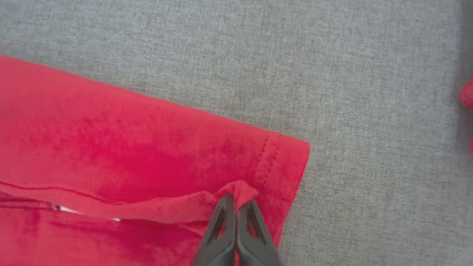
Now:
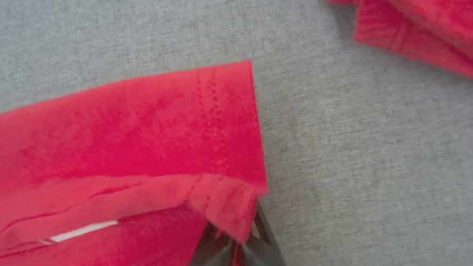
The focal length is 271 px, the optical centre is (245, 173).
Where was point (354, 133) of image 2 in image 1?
[433, 225]
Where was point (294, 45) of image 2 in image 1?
[416, 127]
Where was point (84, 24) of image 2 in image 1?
[230, 16]
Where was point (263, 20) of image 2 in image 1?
[398, 91]
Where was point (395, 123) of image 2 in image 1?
[468, 229]
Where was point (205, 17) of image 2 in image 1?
[348, 65]
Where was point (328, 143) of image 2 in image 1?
[410, 224]
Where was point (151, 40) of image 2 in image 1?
[291, 64]
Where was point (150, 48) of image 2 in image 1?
[287, 72]
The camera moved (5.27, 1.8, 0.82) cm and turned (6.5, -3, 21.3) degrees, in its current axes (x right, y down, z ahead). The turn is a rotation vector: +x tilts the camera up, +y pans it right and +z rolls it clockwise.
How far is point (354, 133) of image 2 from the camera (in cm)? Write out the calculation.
In image 1: (433, 225)
Lens distortion: small
With the camera's turn undone = (433, 225) rotated by (-6.5, 3, -21.3) degrees = (470, 180)
Parallax in x = 470 - 354 = 116 px
Pixels from centre = 470 - 245 = 225 px
Depth = (focal length · move right - pixels from centre · move ahead) / parallax = (271 · 5.27 - 225 · 0.82) / 116 = (1428.17 - 184.5) / 116 = 1243.67 / 116 = 10.7 cm
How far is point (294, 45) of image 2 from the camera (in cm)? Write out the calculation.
In image 1: (416, 127)
Lens distortion: small
With the camera's turn undone = (416, 127) rotated by (-6.5, 3, -21.3) degrees = (408, 95)
Parallax in x = 408 - 294 = 114 px
Pixels from centre = 408 - 245 = 163 px
Depth = (focal length · move right - pixels from centre · move ahead) / parallax = (271 · 5.27 - 163 · 0.82) / 114 = (1428.17 - 133.66) / 114 = 1294.51 / 114 = 11.4 cm
